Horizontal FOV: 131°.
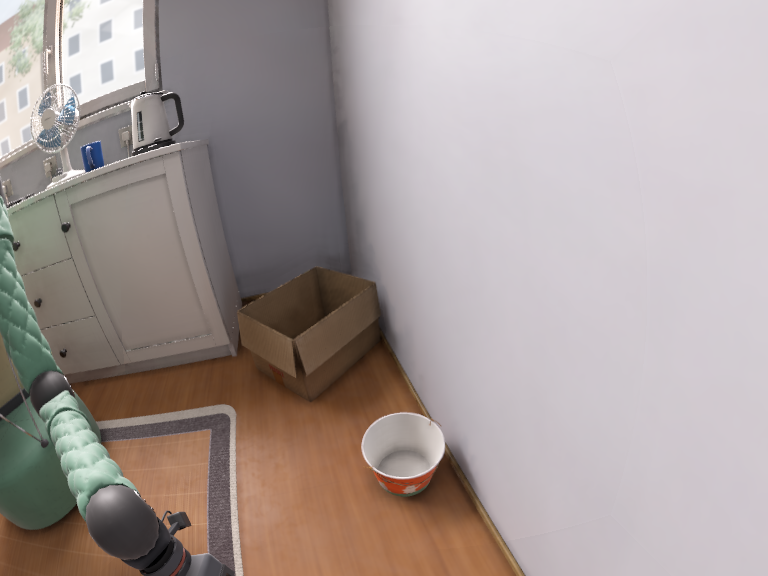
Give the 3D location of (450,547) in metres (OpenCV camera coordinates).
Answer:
(0.140, 0.547, 0.550)

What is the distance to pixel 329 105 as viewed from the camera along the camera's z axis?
127.2 cm

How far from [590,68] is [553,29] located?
6.4 cm

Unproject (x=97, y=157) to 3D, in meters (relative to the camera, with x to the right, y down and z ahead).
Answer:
(-0.945, -0.431, 0.761)

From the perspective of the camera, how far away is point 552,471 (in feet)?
1.240

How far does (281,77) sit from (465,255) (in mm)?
1168

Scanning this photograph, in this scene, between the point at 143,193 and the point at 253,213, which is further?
the point at 253,213

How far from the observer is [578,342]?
31.7cm

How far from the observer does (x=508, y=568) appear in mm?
484

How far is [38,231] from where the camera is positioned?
27.24 inches

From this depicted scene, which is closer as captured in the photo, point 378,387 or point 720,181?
point 720,181

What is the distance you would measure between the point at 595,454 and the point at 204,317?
3.782 feet

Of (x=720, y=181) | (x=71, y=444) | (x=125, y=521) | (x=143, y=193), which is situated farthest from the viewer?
(x=143, y=193)

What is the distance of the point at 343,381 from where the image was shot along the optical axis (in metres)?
1.040

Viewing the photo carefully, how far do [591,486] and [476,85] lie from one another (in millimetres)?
535

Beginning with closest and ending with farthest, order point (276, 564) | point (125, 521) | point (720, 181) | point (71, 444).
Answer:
point (720, 181) → point (125, 521) → point (71, 444) → point (276, 564)

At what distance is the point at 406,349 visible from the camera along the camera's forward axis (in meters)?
0.976

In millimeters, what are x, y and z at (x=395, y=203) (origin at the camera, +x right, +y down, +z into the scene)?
(28, -209, 811)

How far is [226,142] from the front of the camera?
120.5cm

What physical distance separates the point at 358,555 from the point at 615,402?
1.963 ft

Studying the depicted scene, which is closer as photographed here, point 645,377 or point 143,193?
point 645,377

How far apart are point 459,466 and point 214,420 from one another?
28.39 inches

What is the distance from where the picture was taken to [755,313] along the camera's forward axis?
0.125 m
